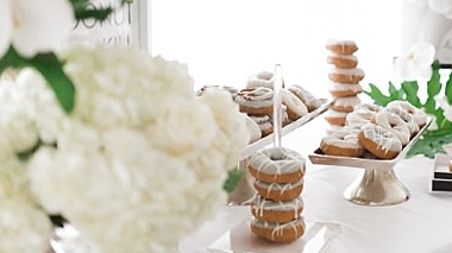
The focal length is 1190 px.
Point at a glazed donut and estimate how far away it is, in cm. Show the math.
Pixel: (276, 165)
Edges: (248, 164), (303, 166)
Size in pixels = √((303 − 248)² + (166 − 164)²) = 55 px
True size ≈ 7.7 cm
Depth = focal length × true size ÷ size in pixels = 1190 × 7.7 ÷ 55 = 166.6 cm
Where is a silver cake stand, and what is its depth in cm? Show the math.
Pixel: (372, 176)
Edges: (312, 162), (397, 177)
Size in pixels = √((397 − 312)² + (177 − 162)²) = 86 px
True size ≈ 13.6 cm
Depth = focal length × true size ÷ size in pixels = 1190 × 13.6 ÷ 86 = 188.2 cm
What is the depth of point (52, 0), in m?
1.20
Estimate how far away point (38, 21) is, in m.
1.20
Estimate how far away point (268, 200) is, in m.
1.65
